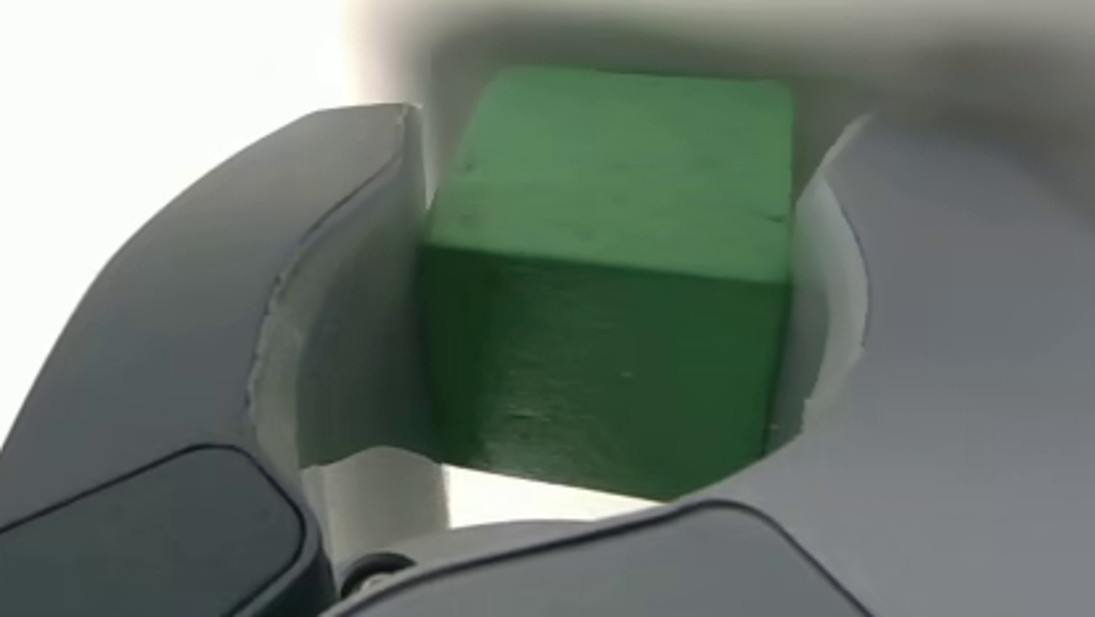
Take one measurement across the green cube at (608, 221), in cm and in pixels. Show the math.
True span ~ 5.2 cm
Edge pixels: (592, 487), (618, 72)
Span in pixels = sqrt((618 - 592)**2 + (487 - 72)**2) = 416 px
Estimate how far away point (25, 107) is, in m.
0.183
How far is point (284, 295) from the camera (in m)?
0.088
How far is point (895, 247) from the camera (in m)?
0.080
